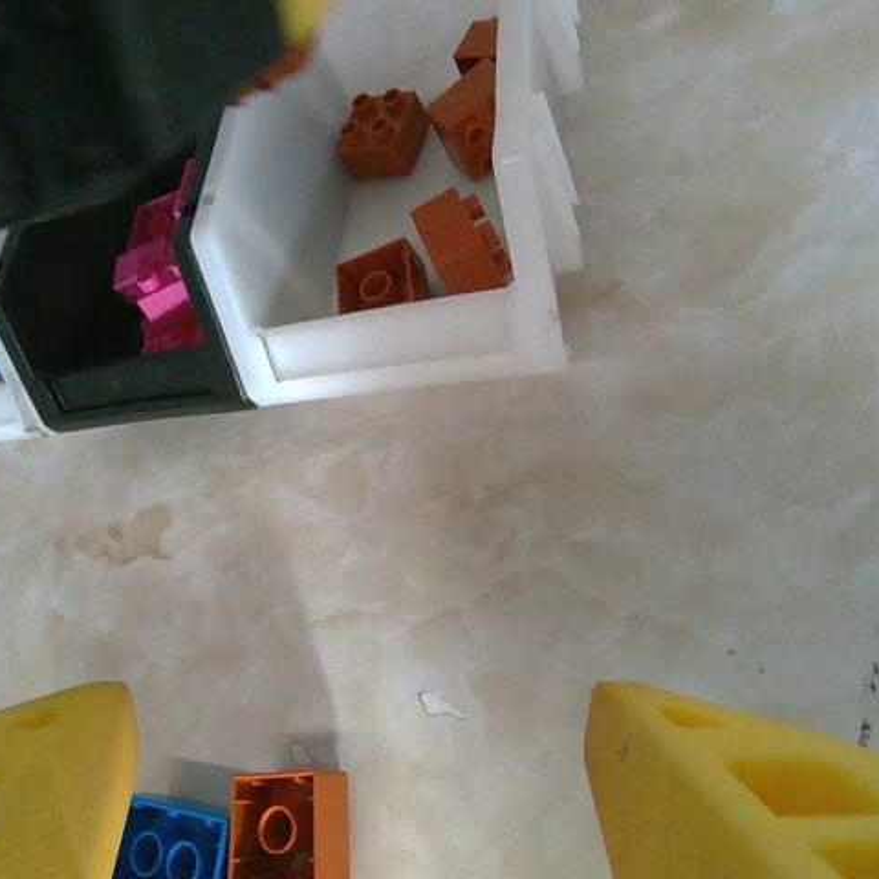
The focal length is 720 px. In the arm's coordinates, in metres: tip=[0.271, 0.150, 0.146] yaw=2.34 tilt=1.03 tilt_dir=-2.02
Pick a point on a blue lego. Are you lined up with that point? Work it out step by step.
Blue lego: at (165, 846)
Spot straight below the gripper: (603, 772)
Gap right in the image ~ -0.137 m
Gap up in the image ~ -0.019 m
Image right, in the arm's axes = (cos(yaw), sin(yaw)) = (cos(2.34), sin(2.34)) = (-0.696, 0.718)
Image up, in the arm's axes = (-sin(yaw), cos(yaw)) = (-0.718, -0.696)
Move = gap right * image right + gap up * image up = -0.137 * (-0.696, 0.718) + (-0.019) * (-0.718, -0.696) = (0.109, -0.085) m
Target = tip + move = (0.271, 0.150) + (0.109, -0.085) = (0.380, 0.065) m
Distance to move = sqrt(0.109**2 + (-0.085)**2) = 0.138 m
Lined up (within 0.02 m)? 0.138 >= 0.02, so no
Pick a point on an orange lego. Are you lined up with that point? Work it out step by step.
Orange lego: at (288, 834)
Spot straight below the gripper: (603, 772)
Gap right in the image ~ -0.092 m
Gap up in the image ~ -0.016 m
Image right, in the arm's axes = (cos(yaw), sin(yaw)) = (cos(2.34), sin(2.34)) = (-0.696, 0.718)
Image up, in the arm's axes = (-sin(yaw), cos(yaw)) = (-0.718, -0.696)
Move = gap right * image right + gap up * image up = -0.092 * (-0.696, 0.718) + (-0.016) * (-0.718, -0.696) = (0.076, -0.055) m
Target = tip + move = (0.271, 0.150) + (0.076, -0.055) = (0.347, 0.095) m
Distance to move = sqrt(0.076**2 + (-0.055)**2) = 0.094 m
Lined up (within 0.02 m)? 0.094 >= 0.02, so no
